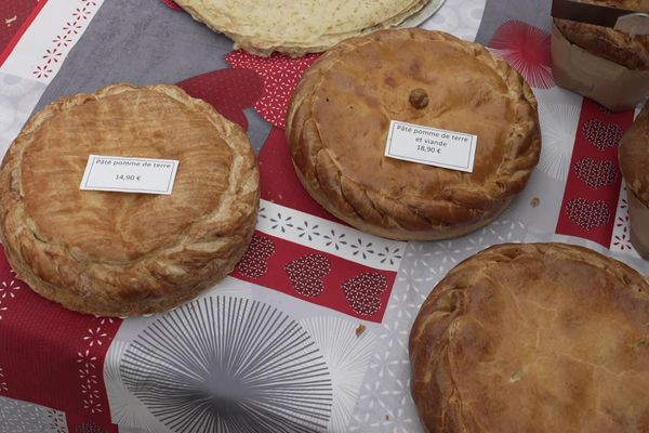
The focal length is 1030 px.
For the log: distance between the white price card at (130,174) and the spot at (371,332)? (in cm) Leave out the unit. 29.4
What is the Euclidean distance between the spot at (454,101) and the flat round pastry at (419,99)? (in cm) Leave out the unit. 4.4
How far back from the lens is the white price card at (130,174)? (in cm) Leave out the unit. 104.1
